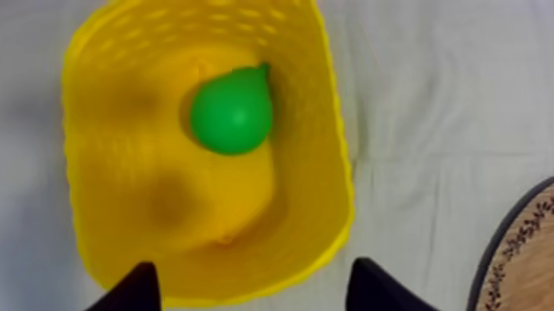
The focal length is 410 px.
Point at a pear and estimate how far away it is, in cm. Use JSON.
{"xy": [232, 109], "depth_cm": 31.3}
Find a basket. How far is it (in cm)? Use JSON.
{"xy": [316, 209], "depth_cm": 30.7}
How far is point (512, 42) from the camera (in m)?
0.373
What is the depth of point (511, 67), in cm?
37.4
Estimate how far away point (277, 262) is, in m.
0.295
